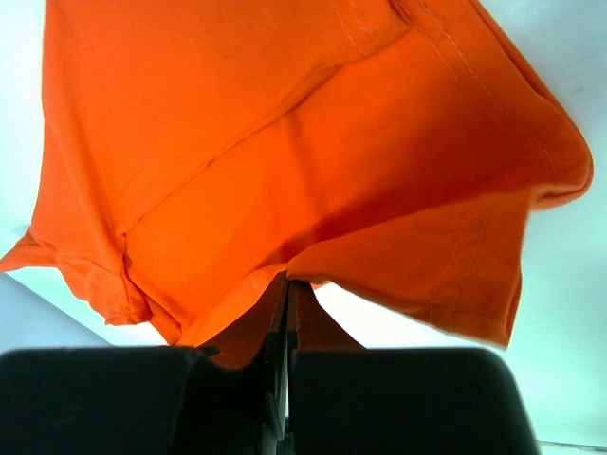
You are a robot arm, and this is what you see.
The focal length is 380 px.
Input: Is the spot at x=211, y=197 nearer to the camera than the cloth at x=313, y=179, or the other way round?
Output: cloth at x=313, y=179
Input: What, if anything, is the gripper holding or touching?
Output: An orange fabric item
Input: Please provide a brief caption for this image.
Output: Gripper at the edge of orange fabric
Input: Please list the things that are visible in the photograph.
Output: Orange fabric item, black gripper, pale surface
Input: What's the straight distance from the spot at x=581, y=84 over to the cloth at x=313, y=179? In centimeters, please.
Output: 12.3
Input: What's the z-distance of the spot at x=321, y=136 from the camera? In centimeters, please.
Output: 18.6
